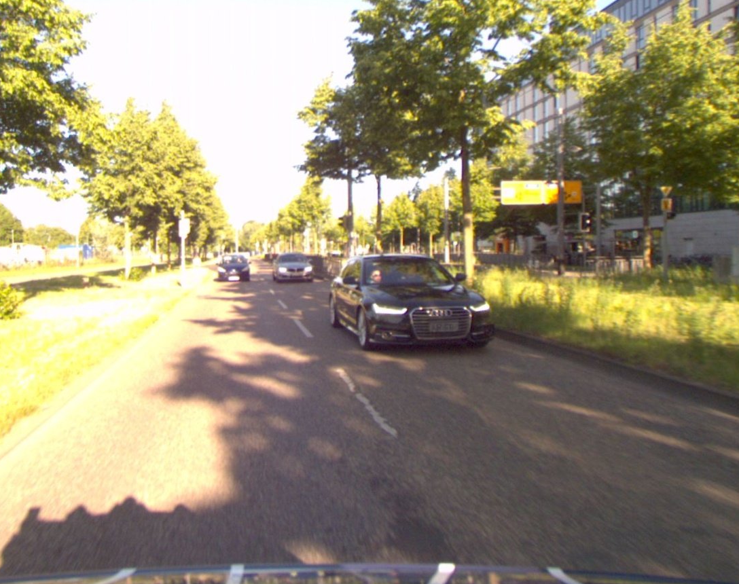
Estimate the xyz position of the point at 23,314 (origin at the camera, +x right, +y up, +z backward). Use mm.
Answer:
(-9722, -691, -15703)

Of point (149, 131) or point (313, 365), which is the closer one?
point (313, 365)

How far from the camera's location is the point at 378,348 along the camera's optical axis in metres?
10.7

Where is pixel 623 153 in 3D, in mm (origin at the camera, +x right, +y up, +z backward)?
(9857, 5749, -27809)

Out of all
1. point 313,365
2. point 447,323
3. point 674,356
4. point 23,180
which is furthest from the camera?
point 23,180

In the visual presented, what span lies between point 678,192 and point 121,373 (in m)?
23.3

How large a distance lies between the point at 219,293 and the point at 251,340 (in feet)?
42.8

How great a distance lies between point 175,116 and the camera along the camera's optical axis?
42623 millimetres

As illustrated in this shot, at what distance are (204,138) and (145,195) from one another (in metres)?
14.4

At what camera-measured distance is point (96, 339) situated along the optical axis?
10593 mm

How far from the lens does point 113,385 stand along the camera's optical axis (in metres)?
7.53

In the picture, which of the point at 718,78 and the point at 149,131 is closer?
the point at 718,78

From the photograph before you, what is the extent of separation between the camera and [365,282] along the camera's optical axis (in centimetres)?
1207

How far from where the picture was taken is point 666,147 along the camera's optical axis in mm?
25970

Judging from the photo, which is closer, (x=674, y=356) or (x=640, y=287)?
(x=674, y=356)

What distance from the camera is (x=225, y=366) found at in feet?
29.4

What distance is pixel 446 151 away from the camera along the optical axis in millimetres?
16563

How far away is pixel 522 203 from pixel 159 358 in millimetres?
58298

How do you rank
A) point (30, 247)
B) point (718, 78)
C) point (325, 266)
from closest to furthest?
1. point (718, 78)
2. point (325, 266)
3. point (30, 247)

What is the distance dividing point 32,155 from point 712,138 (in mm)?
24569

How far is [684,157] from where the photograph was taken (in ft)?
87.3

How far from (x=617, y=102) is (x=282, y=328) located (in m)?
19.3

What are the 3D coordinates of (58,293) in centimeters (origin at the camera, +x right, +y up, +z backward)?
(-1254, -10, -2281)
